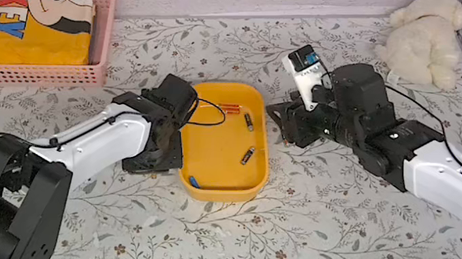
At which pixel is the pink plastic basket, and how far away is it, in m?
(3, 35), 1.092 m
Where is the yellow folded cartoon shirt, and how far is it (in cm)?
(56, 28), 112.1 cm
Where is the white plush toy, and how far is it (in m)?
(422, 44), 1.053 m
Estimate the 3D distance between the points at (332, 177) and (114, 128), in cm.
52.5
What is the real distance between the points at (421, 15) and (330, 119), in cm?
55.5
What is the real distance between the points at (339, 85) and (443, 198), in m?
0.184
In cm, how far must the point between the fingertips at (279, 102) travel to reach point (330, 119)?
14.5
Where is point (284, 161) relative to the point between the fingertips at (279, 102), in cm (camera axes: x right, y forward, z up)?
3.2, 13.4, -12.6
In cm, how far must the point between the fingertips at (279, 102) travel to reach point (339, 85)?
19.9
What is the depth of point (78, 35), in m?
1.115
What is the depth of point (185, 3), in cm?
125.4
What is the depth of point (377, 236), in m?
0.903
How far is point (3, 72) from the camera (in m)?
1.065
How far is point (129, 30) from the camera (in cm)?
122.6
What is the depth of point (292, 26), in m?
1.234
